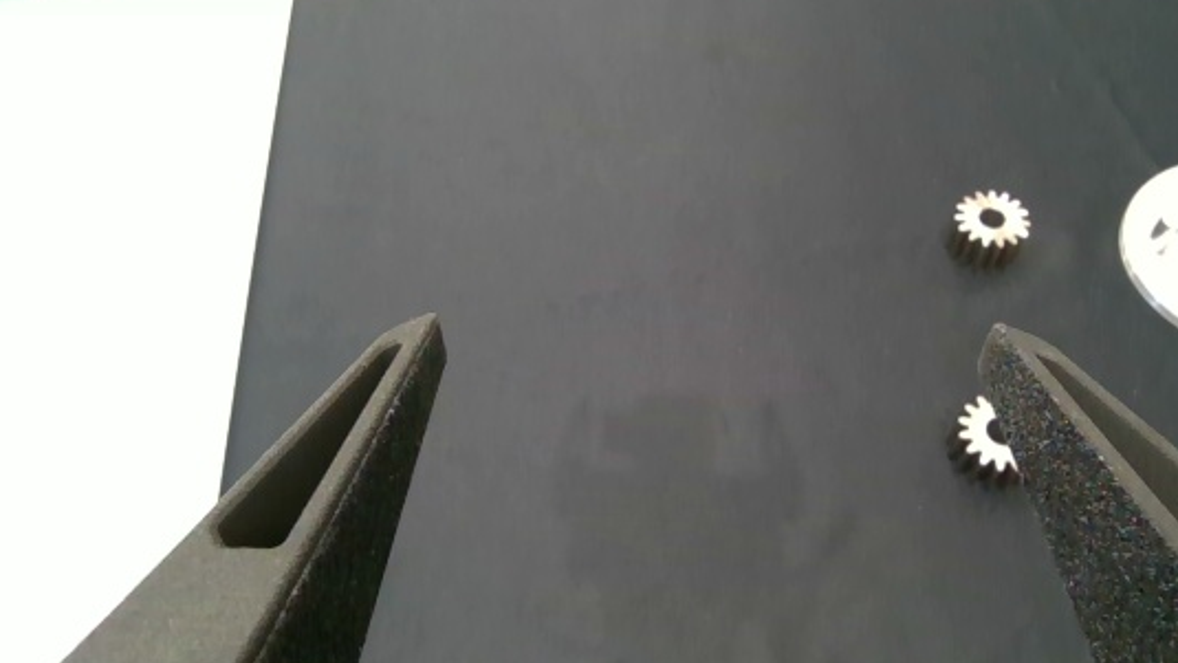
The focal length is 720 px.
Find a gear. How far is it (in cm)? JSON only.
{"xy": [989, 234], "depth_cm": 41.1}
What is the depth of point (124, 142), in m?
0.557
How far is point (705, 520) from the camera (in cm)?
37.5
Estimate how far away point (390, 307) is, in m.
0.456
